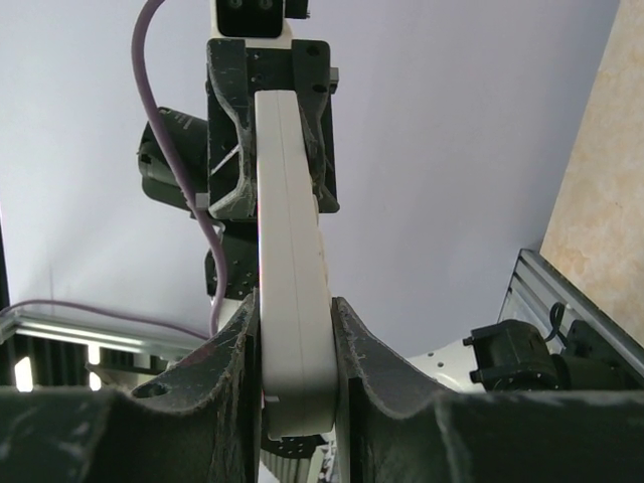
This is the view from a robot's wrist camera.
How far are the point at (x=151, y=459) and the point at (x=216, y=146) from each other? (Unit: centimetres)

approximately 21.0 centimetres

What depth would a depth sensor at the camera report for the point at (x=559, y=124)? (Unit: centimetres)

approximately 66.1 centimetres

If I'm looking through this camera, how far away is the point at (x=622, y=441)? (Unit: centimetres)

approximately 3.2 centimetres

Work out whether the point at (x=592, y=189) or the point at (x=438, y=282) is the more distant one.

the point at (x=438, y=282)

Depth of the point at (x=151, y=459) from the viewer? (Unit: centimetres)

approximately 4.5 centimetres

